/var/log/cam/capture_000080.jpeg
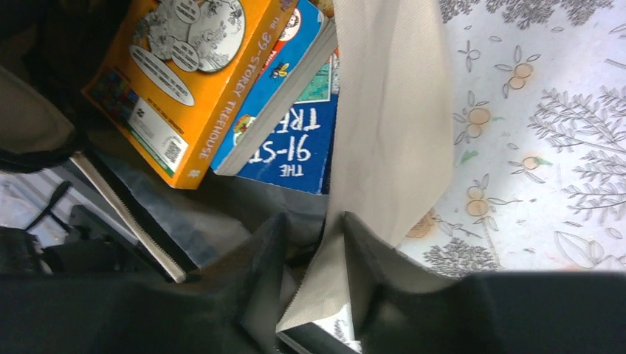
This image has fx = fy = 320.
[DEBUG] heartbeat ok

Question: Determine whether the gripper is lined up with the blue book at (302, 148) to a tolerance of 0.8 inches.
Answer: no

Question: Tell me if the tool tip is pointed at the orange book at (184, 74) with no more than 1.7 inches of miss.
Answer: no

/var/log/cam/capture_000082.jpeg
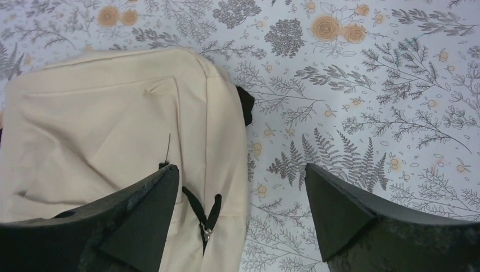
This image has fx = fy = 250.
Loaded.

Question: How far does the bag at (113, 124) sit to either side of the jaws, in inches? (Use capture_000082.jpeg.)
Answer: left 6.2 inches

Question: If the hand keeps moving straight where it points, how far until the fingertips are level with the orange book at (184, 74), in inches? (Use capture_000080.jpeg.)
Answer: ~4.5 inches

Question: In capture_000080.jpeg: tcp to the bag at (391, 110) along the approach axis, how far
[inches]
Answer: ~3.0 inches

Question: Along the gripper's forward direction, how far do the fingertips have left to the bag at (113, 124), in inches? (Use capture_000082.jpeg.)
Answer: ~4.8 inches

